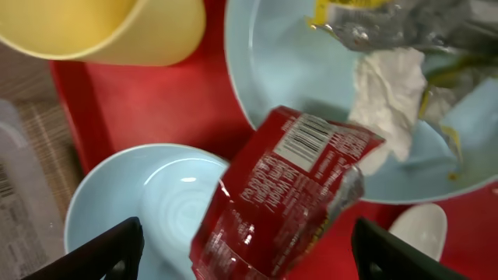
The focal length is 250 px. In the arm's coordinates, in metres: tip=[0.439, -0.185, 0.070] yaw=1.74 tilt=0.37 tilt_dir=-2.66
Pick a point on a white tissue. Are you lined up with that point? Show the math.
White tissue: at (389, 85)
Where the gripper would land: (249, 220)
Offset right in the image ≈ 0.058 m
Offset up in the image ≈ 0.057 m
Image right, in the arm's axes = (cos(yaw), sin(yaw)) = (cos(1.74), sin(1.74)) = (-0.168, 0.986)
Image up, in the arm's axes = (-sin(yaw), cos(yaw)) = (-0.986, -0.168)
Move = offset right × image right + offset up × image up = 0.058 × (-0.168, 0.986) + 0.057 × (-0.986, -0.168) = (-0.066, 0.048) m
Goal = tip + move = (0.439, -0.185) + (-0.066, 0.048) = (0.373, -0.137) m
Distance to move = √((-0.066)² + 0.048²) = 0.082 m
Lined up (within 0.02 m)? 0.082 ≥ 0.02, so no
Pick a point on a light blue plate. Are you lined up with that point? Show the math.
Light blue plate: at (280, 63)
Where the gripper would land: (249, 220)
Offset right in the image ≈ 0.011 m
Offset up in the image ≈ 0.075 m
Image right, in the arm's axes = (cos(yaw), sin(yaw)) = (cos(1.74), sin(1.74)) = (-0.168, 0.986)
Image up, in the arm's axes = (-sin(yaw), cos(yaw)) = (-0.986, -0.168)
Move = offset right × image right + offset up × image up = 0.011 × (-0.168, 0.986) + 0.075 × (-0.986, -0.168) = (-0.076, -0.002) m
Goal = tip + move = (0.439, -0.185) + (-0.076, -0.002) = (0.363, -0.187) m
Distance to move = √((-0.076)² + (-0.002)²) = 0.076 m
Lined up (within 0.02 m)? 0.076 ≥ 0.02, so no
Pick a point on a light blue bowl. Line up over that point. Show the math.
Light blue bowl: at (148, 203)
Where the gripper would land: (249, 220)
Offset right in the image ≈ -0.078 m
Offset up in the image ≈ -0.019 m (as if seen from straight overhead; perspective puts the point's pixel above the landing spot)
Image right, in the arm's axes = (cos(yaw), sin(yaw)) = (cos(1.74), sin(1.74)) = (-0.168, 0.986)
Image up, in the arm's axes = (-sin(yaw), cos(yaw)) = (-0.986, -0.168)
Move = offset right × image right + offset up × image up = -0.078 × (-0.168, 0.986) + (-0.019) × (-0.986, -0.168) = (0.032, -0.074) m
Goal = tip + move = (0.439, -0.185) + (0.032, -0.074) = (0.471, -0.259) m
Distance to move = √(0.032² + (-0.074)²) = 0.081 m
Lined up before moving (within 0.02 m)? 0.081 ≥ 0.02, so no
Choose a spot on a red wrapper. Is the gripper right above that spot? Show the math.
Red wrapper: at (288, 194)
Where the gripper would land: (249, 220)
Offset right in the image ≈ 0.015 m
Offset up in the image ≈ 0.012 m
Image right, in the arm's axes = (cos(yaw), sin(yaw)) = (cos(1.74), sin(1.74)) = (-0.168, 0.986)
Image up, in the arm's axes = (-sin(yaw), cos(yaw)) = (-0.986, -0.168)
Move = offset right × image right + offset up × image up = 0.015 × (-0.168, 0.986) + 0.012 × (-0.986, -0.168) = (-0.014, 0.013) m
Goal = tip + move = (0.439, -0.185) + (-0.014, 0.013) = (0.425, -0.172) m
Distance to move = √((-0.014)² + 0.013²) = 0.019 m
Lined up (within 0.02 m)? 0.019 < 0.02, so yes
